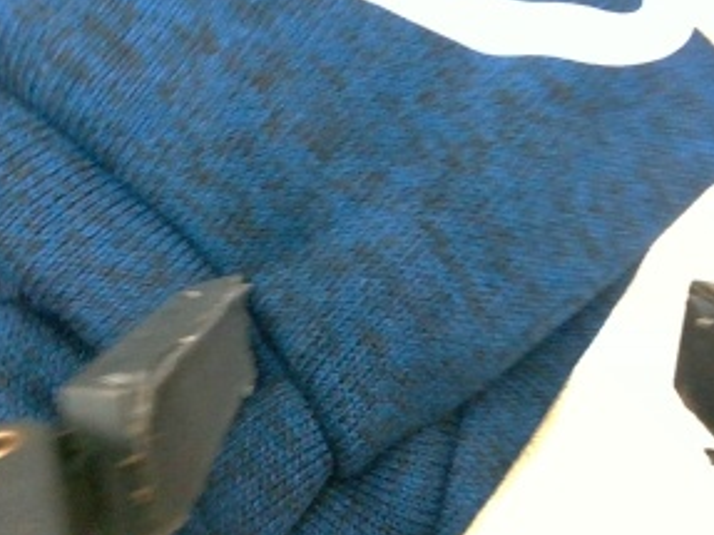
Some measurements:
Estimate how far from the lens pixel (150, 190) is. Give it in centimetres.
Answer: 10.3 centimetres.
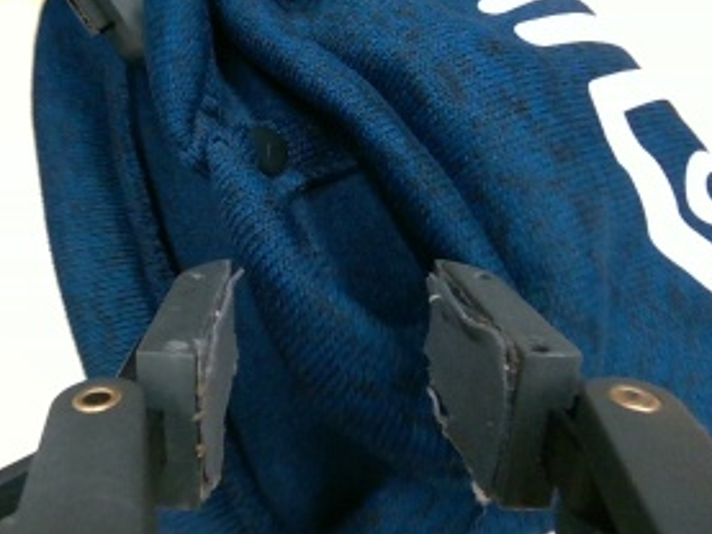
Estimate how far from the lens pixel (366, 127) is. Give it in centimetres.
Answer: 12.0 centimetres.
